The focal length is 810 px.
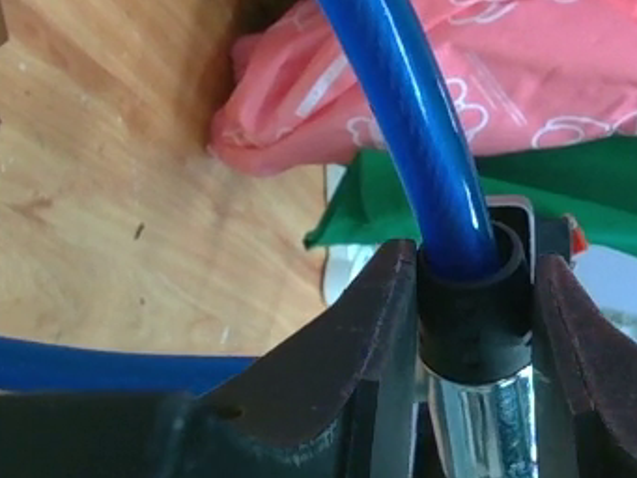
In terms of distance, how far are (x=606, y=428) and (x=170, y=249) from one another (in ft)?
1.362

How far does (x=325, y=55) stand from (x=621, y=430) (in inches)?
12.88

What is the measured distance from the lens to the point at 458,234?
121 mm

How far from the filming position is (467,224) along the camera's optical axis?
4.73 inches

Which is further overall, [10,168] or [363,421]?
[10,168]

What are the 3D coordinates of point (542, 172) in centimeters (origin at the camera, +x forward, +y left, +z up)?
(40.1, -11.5, 3.4)

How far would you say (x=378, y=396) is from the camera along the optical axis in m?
0.088

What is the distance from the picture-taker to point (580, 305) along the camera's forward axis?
11.1 centimetres

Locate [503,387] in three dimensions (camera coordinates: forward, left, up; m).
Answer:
(0.139, -0.032, -0.026)

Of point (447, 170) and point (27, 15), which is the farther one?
point (27, 15)

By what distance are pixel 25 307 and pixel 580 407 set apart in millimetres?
328

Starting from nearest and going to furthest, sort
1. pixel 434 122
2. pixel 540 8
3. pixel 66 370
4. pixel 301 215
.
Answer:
pixel 434 122, pixel 66 370, pixel 540 8, pixel 301 215

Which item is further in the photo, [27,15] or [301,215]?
[301,215]

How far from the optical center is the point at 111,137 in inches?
15.67

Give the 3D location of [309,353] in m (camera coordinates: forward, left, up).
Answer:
(0.097, 0.001, -0.013)

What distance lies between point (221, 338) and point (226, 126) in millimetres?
166

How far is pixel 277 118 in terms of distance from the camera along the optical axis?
0.400 metres

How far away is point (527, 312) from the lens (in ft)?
0.429

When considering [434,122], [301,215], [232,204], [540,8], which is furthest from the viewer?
[301,215]

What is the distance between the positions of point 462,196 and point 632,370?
4.0 centimetres

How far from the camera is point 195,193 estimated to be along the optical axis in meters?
0.482

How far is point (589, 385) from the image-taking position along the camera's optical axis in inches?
3.27

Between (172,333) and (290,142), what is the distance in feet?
0.489
